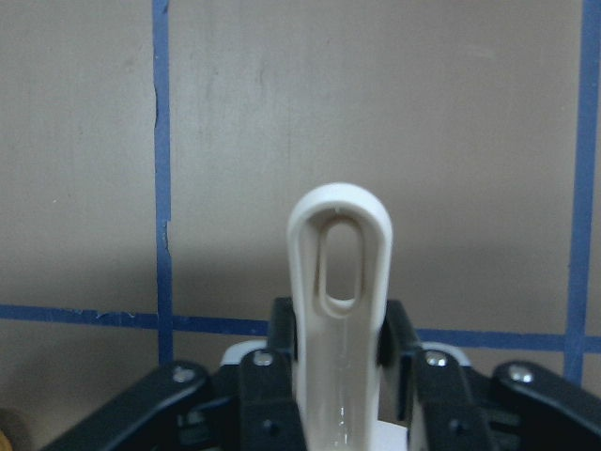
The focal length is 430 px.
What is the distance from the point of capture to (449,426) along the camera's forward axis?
3.18 inches

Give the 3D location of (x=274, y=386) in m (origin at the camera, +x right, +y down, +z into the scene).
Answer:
(-0.007, 0.035, 0.095)

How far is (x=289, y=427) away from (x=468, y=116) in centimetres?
21.2

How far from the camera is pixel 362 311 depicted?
0.148 meters

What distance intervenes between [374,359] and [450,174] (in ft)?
0.449

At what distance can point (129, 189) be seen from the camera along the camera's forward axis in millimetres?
278

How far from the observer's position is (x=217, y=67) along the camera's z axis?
267mm

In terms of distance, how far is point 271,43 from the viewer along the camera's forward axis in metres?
0.261

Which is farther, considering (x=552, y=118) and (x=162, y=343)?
(x=162, y=343)

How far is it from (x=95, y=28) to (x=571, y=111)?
291mm

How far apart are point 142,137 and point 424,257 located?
0.189 meters

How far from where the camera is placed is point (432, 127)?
246 mm

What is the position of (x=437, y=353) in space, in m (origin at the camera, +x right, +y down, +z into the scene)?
(0.033, 0.032, 0.108)

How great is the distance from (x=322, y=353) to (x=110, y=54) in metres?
0.238

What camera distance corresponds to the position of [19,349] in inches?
11.54

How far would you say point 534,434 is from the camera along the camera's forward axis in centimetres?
9.9

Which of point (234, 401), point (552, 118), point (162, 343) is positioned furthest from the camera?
point (162, 343)

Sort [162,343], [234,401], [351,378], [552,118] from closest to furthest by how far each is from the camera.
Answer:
[234,401] → [351,378] → [552,118] → [162,343]

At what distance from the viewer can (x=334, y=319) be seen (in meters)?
0.154

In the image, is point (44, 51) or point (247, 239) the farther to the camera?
point (44, 51)

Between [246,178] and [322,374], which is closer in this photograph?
[322,374]

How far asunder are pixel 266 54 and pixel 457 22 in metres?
0.111

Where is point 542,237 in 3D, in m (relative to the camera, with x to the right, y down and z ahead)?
(0.130, 0.007, 0.238)
